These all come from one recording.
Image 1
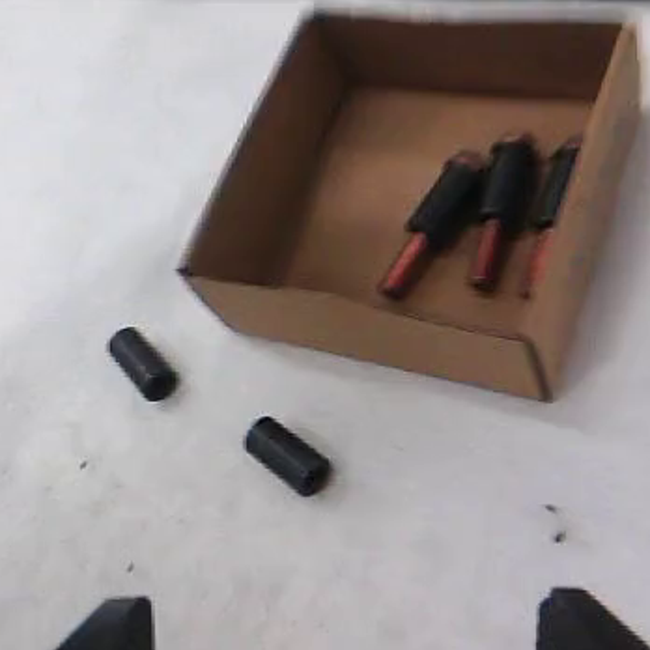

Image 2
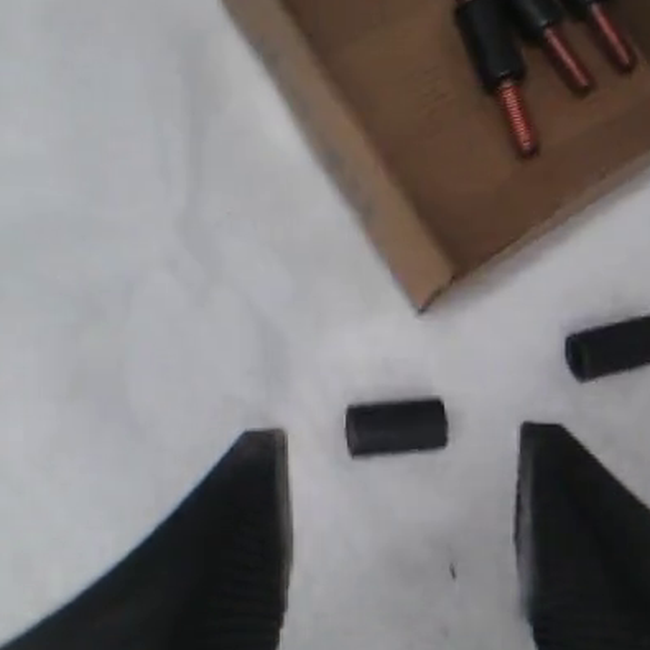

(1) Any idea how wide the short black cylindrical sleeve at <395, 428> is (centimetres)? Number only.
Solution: 1.7
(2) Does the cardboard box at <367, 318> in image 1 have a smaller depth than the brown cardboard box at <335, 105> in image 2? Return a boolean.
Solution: False
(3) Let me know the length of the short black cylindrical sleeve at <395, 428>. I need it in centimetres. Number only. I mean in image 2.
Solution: 3.4
